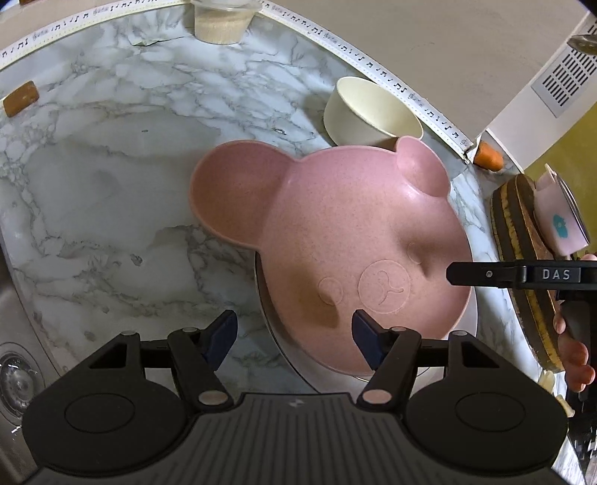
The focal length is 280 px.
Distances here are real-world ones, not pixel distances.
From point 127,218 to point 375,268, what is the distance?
0.19 metres

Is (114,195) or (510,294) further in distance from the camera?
(510,294)

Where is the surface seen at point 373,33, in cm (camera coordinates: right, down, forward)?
(10.3, -28.7, 28.1)

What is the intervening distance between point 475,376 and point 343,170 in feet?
0.56

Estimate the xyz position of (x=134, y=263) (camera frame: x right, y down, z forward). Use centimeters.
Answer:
(-11.2, 0.9, 17.3)

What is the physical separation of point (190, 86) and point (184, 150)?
11.0 cm

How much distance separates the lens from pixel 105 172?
192 mm

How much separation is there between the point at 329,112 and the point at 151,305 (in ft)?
0.83

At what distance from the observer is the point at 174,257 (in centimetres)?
18.5

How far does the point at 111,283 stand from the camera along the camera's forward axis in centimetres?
16.1

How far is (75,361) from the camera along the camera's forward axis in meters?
0.13

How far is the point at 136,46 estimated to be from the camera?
28.1 cm

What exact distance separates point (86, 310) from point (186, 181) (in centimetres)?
12.8

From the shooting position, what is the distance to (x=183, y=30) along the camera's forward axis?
0.33 meters

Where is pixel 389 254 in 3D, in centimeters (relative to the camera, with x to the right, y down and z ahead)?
(7.4, 0.4, 21.5)

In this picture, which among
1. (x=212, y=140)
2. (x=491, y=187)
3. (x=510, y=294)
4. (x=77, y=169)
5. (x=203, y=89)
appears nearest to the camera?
(x=77, y=169)

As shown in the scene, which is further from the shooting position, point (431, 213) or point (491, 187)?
point (491, 187)

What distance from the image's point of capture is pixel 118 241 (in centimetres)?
17.5

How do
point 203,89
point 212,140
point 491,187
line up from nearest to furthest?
point 212,140 < point 203,89 < point 491,187

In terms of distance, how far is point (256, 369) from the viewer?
172 millimetres

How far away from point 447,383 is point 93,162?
10.91 inches

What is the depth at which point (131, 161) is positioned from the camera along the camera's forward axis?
0.671ft

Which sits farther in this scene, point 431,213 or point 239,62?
point 239,62
